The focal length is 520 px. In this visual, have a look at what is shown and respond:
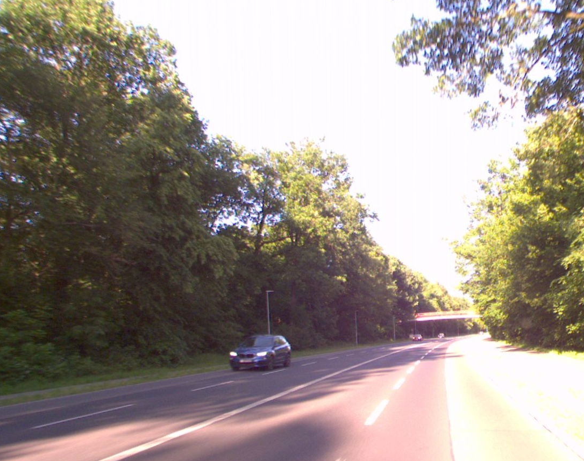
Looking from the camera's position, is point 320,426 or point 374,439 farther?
point 320,426

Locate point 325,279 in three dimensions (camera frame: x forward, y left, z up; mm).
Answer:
(47417, -3095, -4218)

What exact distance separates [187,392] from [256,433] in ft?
24.4

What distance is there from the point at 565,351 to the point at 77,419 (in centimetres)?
2491

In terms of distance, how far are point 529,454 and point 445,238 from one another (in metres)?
55.5

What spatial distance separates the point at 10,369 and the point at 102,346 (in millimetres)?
5364

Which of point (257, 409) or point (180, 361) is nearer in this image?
point (257, 409)

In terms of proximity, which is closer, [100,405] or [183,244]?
[100,405]

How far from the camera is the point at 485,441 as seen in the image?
21.2 ft

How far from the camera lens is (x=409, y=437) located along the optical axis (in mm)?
7194

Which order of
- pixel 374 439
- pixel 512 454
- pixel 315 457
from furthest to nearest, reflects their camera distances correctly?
pixel 374 439 > pixel 315 457 > pixel 512 454

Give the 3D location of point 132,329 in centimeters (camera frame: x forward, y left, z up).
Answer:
(3055, 826, -542)

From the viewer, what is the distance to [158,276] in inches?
1270

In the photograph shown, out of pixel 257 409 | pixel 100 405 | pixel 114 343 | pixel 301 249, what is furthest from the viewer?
pixel 301 249

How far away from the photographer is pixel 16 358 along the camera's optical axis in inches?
867

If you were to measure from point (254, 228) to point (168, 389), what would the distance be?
3638 centimetres

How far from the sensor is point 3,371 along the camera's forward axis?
840 inches

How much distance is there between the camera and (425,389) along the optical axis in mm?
13262

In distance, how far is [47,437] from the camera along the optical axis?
9045mm

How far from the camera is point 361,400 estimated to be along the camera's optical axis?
37.6ft

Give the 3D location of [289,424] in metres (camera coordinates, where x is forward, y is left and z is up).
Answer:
(8.89, 0.06, -3.27)

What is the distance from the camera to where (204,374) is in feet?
73.5

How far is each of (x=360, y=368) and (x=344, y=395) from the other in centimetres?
1017
